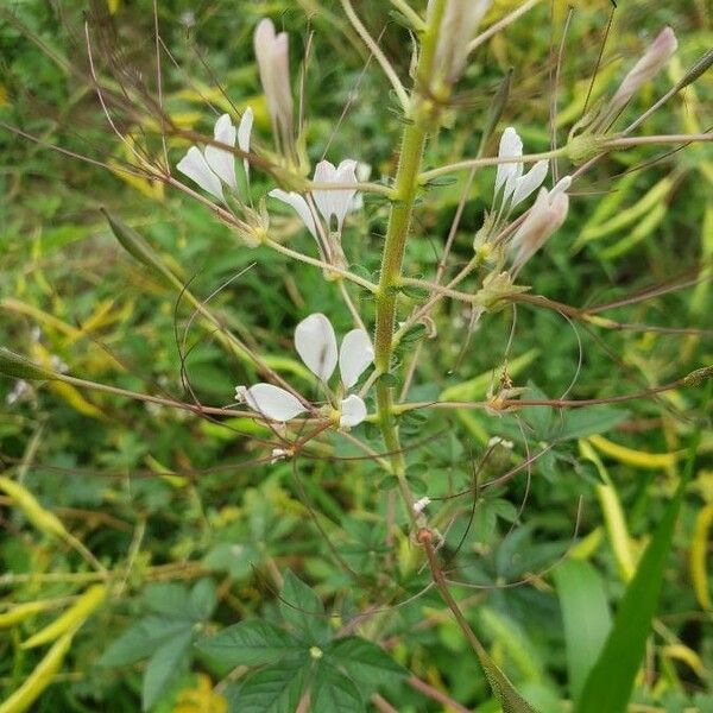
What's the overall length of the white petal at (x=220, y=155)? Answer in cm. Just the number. 2.5
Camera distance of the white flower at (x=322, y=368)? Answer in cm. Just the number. 37.5
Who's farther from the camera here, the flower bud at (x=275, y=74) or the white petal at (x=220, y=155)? white petal
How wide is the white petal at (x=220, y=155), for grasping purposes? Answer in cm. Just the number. 1.0
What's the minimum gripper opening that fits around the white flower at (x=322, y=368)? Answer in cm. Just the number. 4.4
